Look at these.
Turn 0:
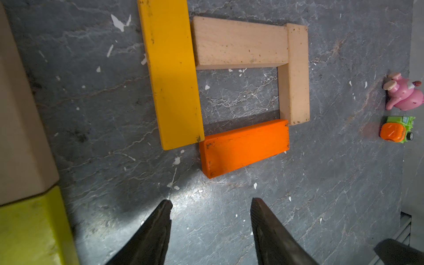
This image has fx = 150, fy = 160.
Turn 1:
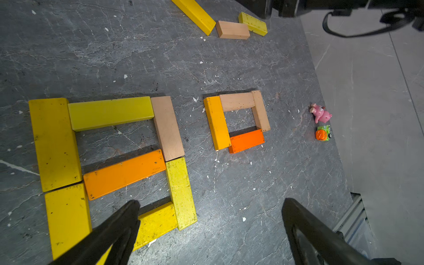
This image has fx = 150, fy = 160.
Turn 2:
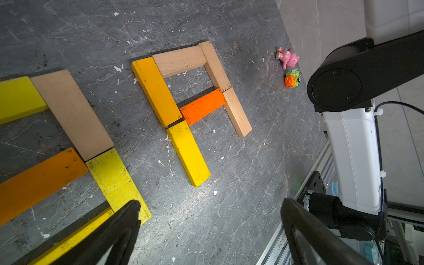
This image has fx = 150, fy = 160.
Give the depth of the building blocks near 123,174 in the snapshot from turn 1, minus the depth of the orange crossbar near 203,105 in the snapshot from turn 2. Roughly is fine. -62 mm.
